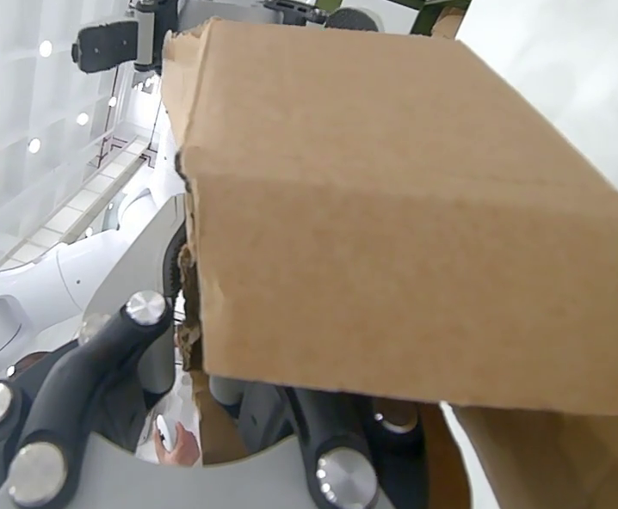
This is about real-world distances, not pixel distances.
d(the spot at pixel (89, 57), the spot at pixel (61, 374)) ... 15 centimeters.
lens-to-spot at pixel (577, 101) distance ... 35 centimeters.
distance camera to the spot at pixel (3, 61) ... 358 centimeters.
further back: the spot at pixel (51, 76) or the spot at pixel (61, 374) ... The spot at pixel (51, 76).
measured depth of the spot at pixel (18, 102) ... 404 centimeters.
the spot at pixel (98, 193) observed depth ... 564 centimeters.
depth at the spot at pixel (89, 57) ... 15 centimeters.
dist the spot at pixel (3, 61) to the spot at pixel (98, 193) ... 238 centimeters.
